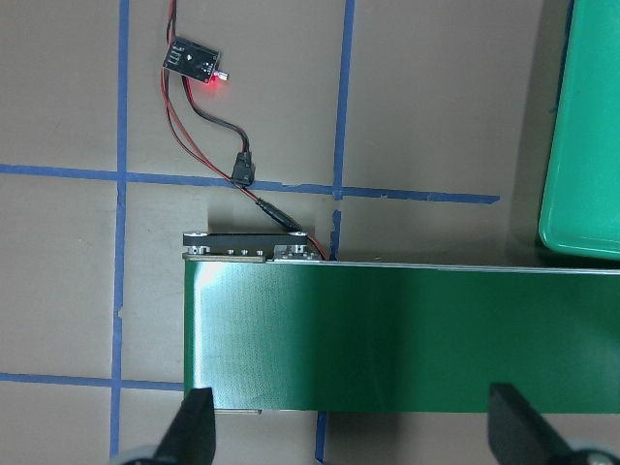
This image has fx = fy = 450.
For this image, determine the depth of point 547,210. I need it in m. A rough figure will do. 0.49 metres, roughly.
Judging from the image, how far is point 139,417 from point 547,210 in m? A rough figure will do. That's roughly 0.52 metres.
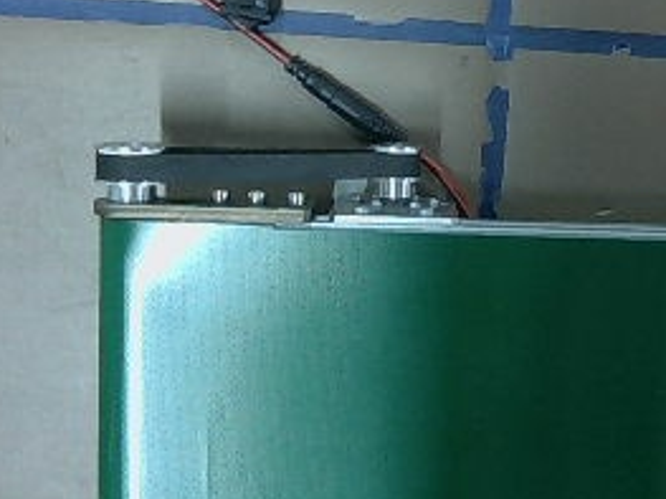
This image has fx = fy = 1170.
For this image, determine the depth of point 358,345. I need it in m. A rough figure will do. 0.45 metres, roughly.
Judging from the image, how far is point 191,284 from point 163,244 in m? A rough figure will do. That's roughly 0.02 metres.
